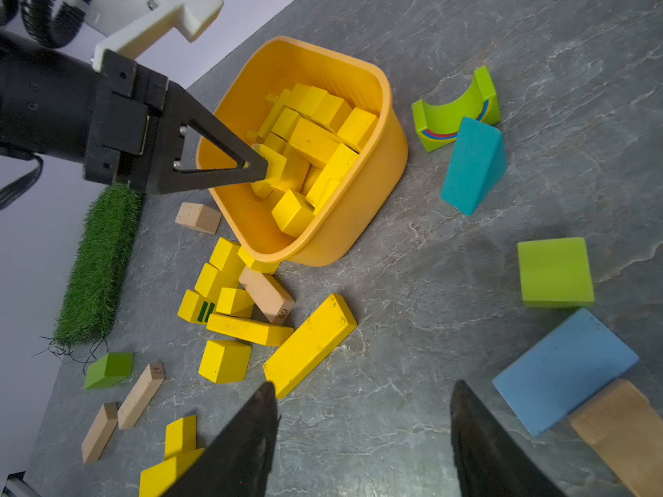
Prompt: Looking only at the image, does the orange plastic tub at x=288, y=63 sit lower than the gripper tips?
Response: No.

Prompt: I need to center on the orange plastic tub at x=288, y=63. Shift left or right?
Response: Left.

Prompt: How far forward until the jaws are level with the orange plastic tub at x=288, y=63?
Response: 0.286 metres.

